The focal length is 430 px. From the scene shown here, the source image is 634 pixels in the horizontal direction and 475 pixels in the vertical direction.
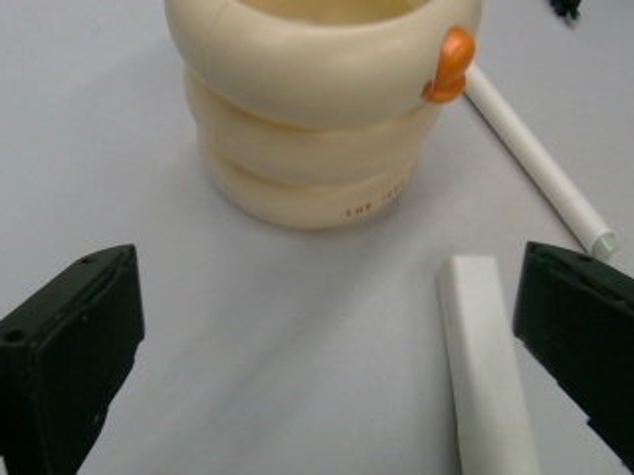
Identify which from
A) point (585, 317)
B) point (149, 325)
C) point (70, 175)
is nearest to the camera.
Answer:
point (585, 317)

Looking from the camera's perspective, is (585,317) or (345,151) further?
(345,151)

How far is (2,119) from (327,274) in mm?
187

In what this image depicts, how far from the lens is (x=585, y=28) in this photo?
28.2 cm

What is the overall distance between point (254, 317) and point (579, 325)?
12.3 centimetres

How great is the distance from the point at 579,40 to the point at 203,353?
287 millimetres

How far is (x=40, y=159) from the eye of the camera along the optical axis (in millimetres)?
203

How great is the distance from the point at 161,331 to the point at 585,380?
14.4 centimetres

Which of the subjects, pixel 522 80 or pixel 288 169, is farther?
pixel 522 80

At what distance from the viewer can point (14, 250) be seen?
18.0 centimetres

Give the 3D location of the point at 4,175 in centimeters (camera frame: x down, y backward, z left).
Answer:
(-3.0, -19.6, 15.2)

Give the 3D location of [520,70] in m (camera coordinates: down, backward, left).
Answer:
(-0.098, -0.260, -0.118)

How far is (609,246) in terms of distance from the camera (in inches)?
7.74

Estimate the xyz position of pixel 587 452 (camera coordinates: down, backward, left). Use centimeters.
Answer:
(8.0, -16.6, -10.0)

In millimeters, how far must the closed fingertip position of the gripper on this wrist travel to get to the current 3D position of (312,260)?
78

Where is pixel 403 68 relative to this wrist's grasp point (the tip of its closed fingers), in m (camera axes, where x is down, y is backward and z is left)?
(-0.054, -0.007, -0.023)

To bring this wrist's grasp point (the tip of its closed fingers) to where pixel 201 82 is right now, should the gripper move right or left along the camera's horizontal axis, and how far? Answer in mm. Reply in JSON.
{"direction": "left", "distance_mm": 39}

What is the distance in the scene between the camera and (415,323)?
0.18m

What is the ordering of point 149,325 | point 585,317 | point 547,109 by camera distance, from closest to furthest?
point 585,317
point 149,325
point 547,109

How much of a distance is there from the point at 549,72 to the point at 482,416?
20.8 centimetres

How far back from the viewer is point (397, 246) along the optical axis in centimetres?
19.9

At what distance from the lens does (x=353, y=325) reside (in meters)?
0.18

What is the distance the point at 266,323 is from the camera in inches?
6.96

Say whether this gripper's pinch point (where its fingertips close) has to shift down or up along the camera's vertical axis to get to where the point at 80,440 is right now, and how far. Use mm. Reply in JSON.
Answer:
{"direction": "down", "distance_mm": 26}

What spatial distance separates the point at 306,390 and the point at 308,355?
1.4cm

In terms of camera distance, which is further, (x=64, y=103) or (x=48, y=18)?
(x=48, y=18)

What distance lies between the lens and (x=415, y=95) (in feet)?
0.42
